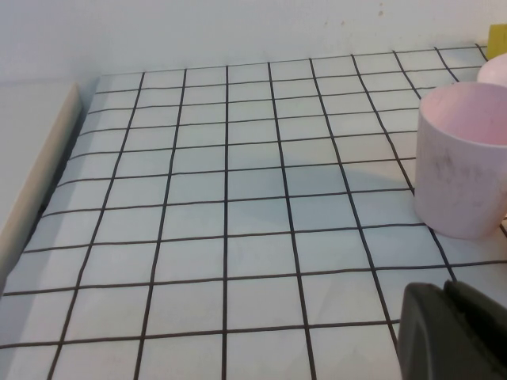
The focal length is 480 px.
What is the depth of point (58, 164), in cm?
49.6
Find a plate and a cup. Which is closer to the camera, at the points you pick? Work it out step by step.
Plate: at (495, 70), depth ≈ 49.3 cm
Cup: at (463, 158), depth ≈ 30.2 cm
Depths: 30.2 < 49.3
Closer to the camera: cup
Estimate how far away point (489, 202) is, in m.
0.323
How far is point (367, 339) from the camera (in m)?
0.294
